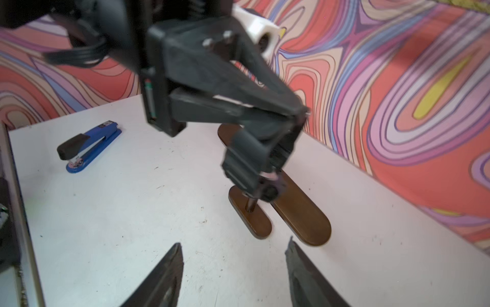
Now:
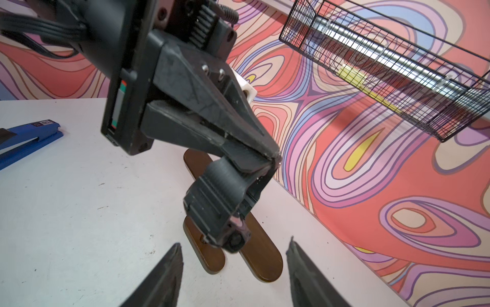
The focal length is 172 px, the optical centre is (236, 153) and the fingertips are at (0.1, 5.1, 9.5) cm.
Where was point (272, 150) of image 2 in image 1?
[290, 108]
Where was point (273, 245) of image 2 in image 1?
[317, 211]
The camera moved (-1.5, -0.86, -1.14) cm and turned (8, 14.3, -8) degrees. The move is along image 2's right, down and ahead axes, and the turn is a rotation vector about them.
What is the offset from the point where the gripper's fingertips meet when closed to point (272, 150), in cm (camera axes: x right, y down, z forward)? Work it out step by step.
Same point in image 1: (290, 108)
Lens distortion: small
With the camera's turn undone = (290, 108) rotated by (-8, -14.3, 8) degrees = (248, 139)
Shift in x = 248 - 272 = -24 px
Pixels from centre = 248 - 236 = 12 px
Depth = (focal length * move right - pixels from centre * move ahead) / shift = (172 * (-1.5) - 12 * (-1.14)) / (-24) = (-258 - (-13.68)) / (-24) = -244.32 / (-24) = 10.2 cm
Right of the camera = (x - centre x) * depth / focal length = (272 - 236) * 10.2 / 172 = 2.1 cm
Down from the camera = (y - centre y) * depth / focal length = (150 - 153) * 10.2 / 172 = -0.2 cm
Offset = (right, down, depth) - fingertips = (2.1, -0.2, 10.2) - (0.1, 5.1, 9.5) = (2.0, -5.3, 0.7) cm
Between the fingers? no
